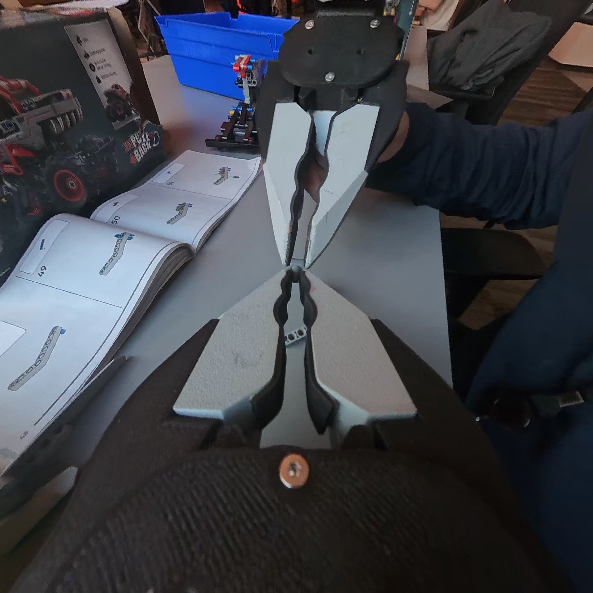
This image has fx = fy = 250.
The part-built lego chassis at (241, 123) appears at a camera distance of 0.38 m.
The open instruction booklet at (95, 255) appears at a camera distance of 0.21 m.
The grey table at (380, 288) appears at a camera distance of 0.23 m.
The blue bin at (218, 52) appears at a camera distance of 0.46 m.
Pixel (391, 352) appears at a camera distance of 0.08 m.
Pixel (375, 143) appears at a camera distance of 0.14 m.
